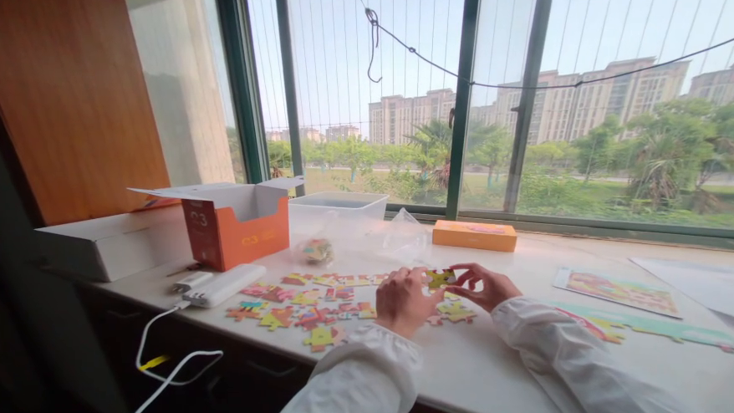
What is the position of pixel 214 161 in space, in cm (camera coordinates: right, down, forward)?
(-108.4, -42.6, 193.0)

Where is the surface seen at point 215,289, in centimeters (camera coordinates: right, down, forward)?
(-29.8, 21.8, 53.4)

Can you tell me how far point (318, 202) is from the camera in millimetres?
1142

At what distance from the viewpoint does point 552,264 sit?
63.8 cm

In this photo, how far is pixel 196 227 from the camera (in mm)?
621

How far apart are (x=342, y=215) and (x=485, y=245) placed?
1.355 ft

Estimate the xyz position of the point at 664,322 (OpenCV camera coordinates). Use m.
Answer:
(0.485, 0.251, 0.413)

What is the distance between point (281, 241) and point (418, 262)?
15.09 inches

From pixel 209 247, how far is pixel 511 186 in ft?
3.111

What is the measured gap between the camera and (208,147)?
6.551 feet

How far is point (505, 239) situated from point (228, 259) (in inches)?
27.80

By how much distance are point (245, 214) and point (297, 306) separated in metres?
0.427

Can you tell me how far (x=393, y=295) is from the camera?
39.6 centimetres

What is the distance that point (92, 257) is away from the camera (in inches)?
22.98

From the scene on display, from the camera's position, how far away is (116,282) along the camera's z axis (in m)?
0.601

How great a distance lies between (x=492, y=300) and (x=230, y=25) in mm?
1459

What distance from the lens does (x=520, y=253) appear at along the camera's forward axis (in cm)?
71.5

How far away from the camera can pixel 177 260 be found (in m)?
0.682
